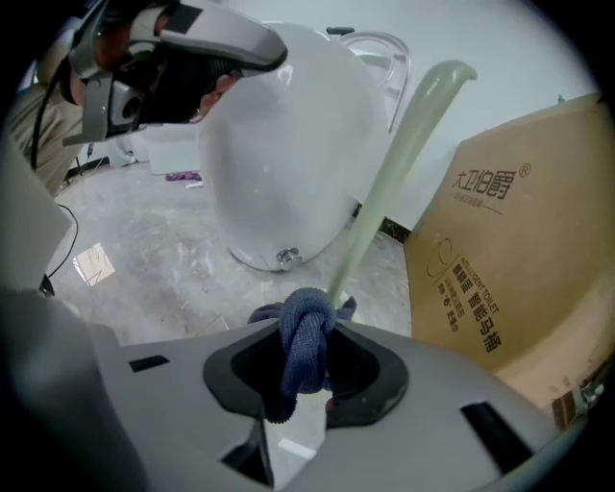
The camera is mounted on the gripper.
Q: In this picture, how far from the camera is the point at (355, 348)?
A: 67 millimeters
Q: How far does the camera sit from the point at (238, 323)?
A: 227 millimeters
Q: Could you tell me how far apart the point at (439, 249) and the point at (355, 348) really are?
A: 493 millimeters
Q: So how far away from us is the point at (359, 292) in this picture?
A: 376 millimeters
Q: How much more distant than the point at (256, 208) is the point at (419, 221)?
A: 440 millimeters
